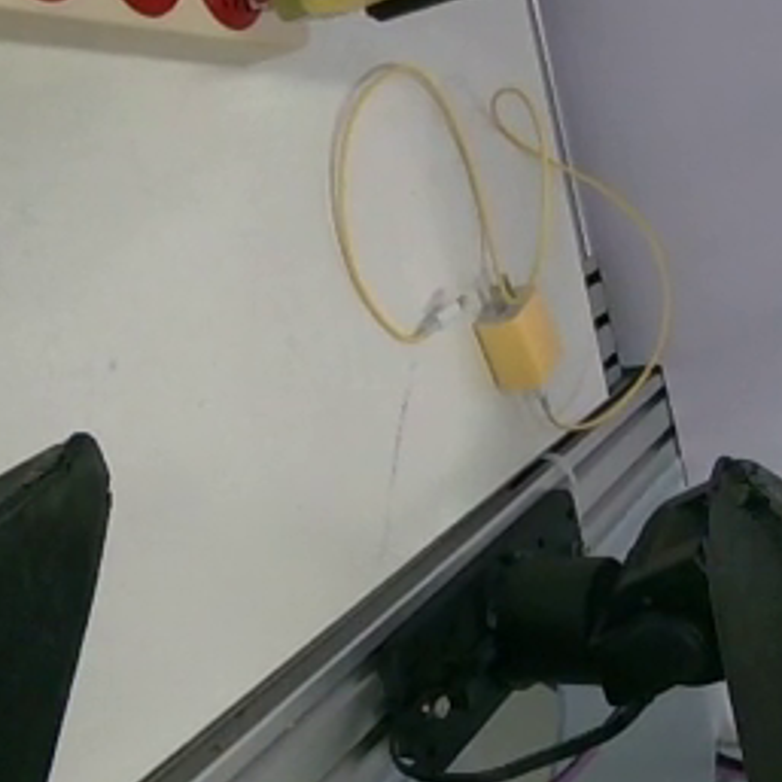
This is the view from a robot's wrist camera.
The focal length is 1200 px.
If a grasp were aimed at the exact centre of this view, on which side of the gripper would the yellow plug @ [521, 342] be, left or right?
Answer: Right
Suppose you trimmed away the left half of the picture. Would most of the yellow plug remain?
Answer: Yes
